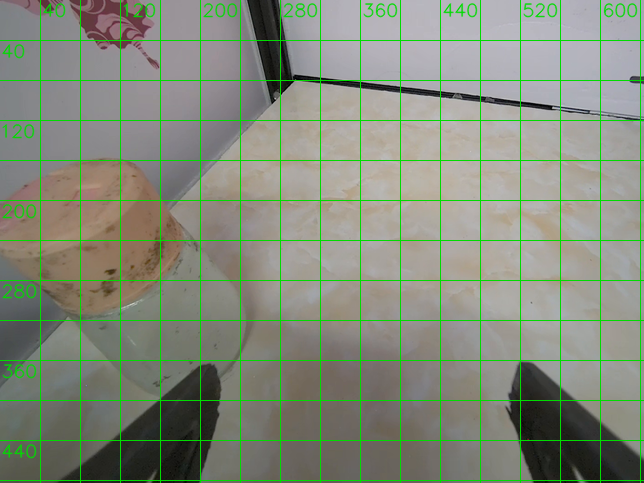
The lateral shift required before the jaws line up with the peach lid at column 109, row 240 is 90 millimetres left.
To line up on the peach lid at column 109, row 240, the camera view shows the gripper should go up.
